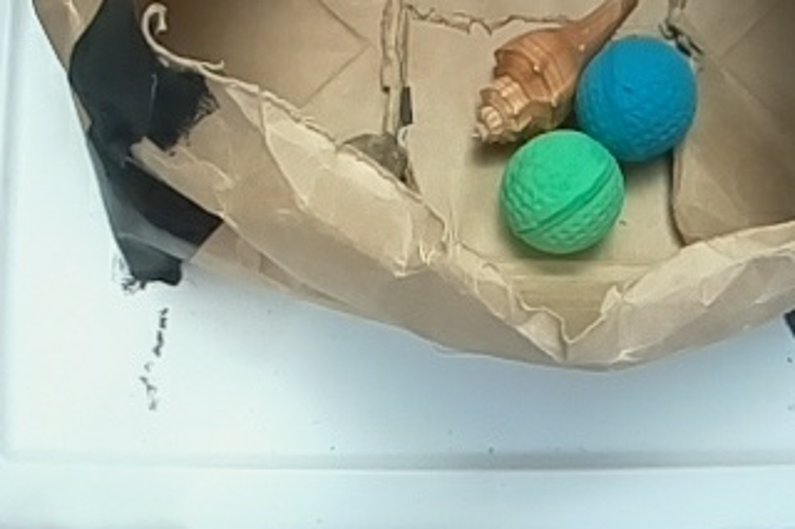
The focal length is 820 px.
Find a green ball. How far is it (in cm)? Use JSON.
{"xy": [562, 197], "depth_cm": 25.6}
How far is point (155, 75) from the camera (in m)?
0.170
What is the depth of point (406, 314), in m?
0.179
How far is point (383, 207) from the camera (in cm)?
16.8
